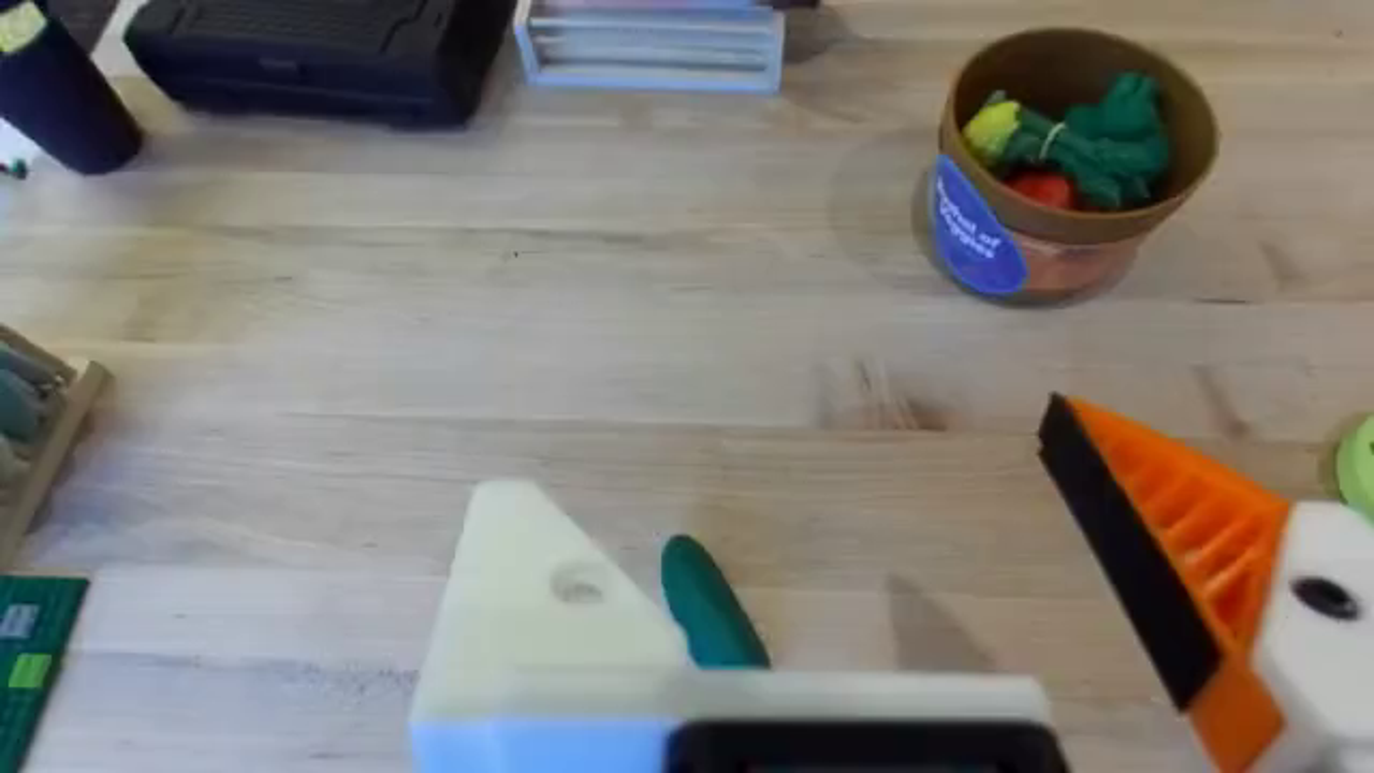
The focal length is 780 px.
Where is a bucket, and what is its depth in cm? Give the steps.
Position in the image: (1027, 254)
Opposite edges: (956, 82), (1142, 238)
Size in pixels = √((1142 − 956)² + (238 − 82)²) = 243 px
True size ≈ 13.2 cm
Distance from the camera = focal length × true size / size in pixels = 780 × 13.2 / 243 = 42.4 cm
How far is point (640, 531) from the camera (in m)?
0.424
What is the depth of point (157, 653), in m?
0.405
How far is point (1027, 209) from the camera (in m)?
0.393
